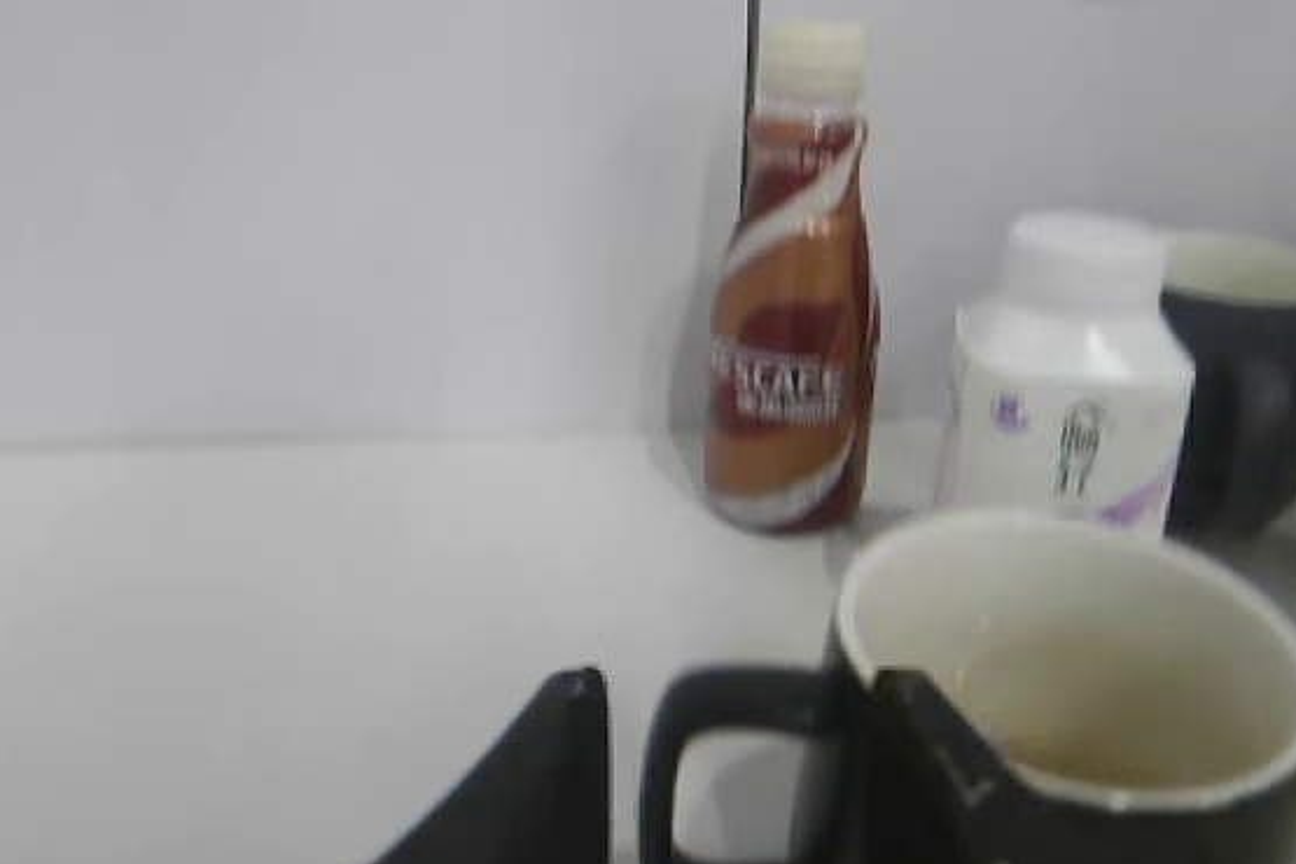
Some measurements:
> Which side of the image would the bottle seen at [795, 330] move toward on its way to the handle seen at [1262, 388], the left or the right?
right
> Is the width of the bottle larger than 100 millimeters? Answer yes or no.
no
